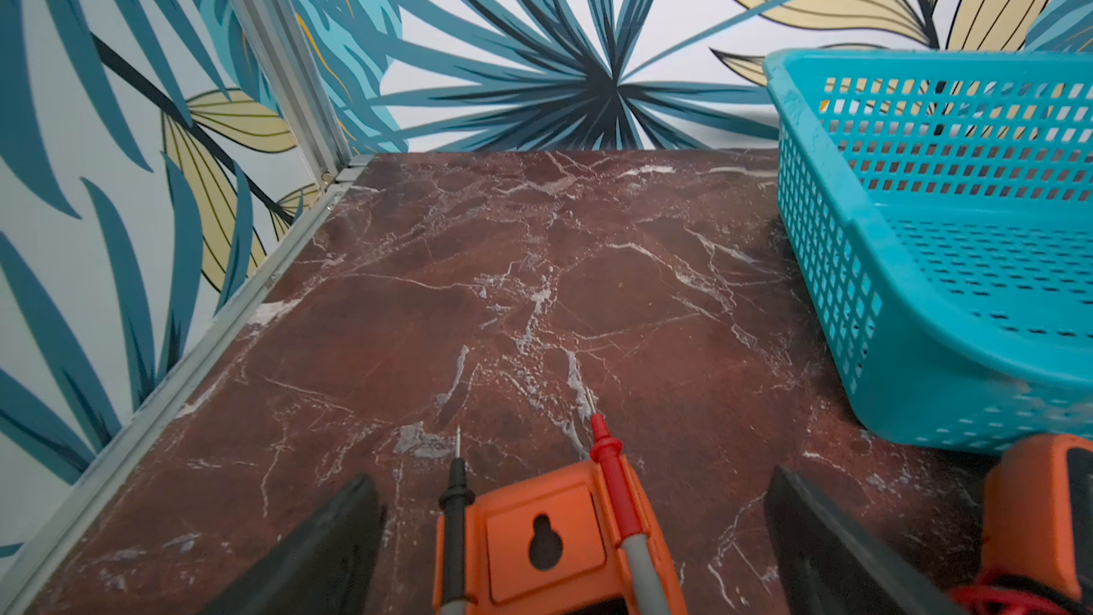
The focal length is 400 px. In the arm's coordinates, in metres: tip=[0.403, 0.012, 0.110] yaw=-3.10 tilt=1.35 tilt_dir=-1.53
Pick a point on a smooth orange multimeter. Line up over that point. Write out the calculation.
Smooth orange multimeter: pixel (542, 545)
Where the gripper would land: (573, 571)
Offset right in the image ≈ -0.012 m
Offset up in the image ≈ 0.008 m
Image right, in the arm's axes = (cos(yaw), sin(yaw)) = (cos(-3.10), sin(-3.10)) = (-0.999, -0.042)
Image up, in the arm's axes = (-sin(yaw), cos(yaw)) = (0.042, -0.999)
Move = offset right * image right + offset up * image up = -0.012 * (-0.999, -0.042) + 0.008 * (0.042, -0.999) = (0.012, -0.007) m
Target = tip + move = (0.403, 0.012) + (0.012, -0.007) = (0.415, 0.005) m
Length of the move = sqrt(0.012^2 + (-0.007)^2) = 0.014 m
Lined up already (within 0.02 m)? 0.014 < 0.02, so yes
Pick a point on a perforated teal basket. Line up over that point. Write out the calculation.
Perforated teal basket: pixel (820, 250)
Where the gripper would land: (573, 571)
Offset right in the image ≈ 0.137 m
Offset up in the image ≈ 0.134 m
Image right, in the arm's axes = (cos(yaw), sin(yaw)) = (cos(-3.10), sin(-3.10)) = (-0.999, -0.042)
Image up, in the arm's axes = (-sin(yaw), cos(yaw)) = (0.042, -0.999)
Move = offset right * image right + offset up * image up = 0.137 * (-0.999, -0.042) + 0.134 * (0.042, -0.999) = (-0.131, -0.140) m
Target = tip + move = (0.403, 0.012) + (-0.131, -0.140) = (0.272, -0.128) m
Length of the move = sqrt((-0.131)^2 + (-0.140)^2) = 0.192 m
Lined up already (within 0.02 m)? 0.192 >= 0.02, so no
